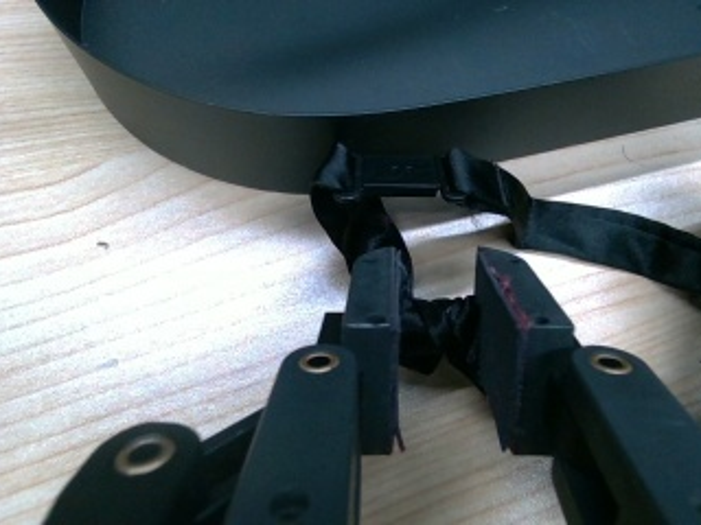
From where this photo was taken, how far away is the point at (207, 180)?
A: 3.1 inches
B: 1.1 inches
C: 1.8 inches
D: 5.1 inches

D

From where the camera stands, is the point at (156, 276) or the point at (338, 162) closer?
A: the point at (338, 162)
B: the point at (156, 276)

A

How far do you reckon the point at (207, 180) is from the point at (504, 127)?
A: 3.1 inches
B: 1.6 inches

A

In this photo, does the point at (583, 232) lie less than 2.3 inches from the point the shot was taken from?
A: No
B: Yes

A

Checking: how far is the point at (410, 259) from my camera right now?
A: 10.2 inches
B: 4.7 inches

B

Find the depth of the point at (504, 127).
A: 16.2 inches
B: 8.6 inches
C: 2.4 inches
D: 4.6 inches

D

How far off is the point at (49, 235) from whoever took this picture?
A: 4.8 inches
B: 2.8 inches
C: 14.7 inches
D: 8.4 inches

A

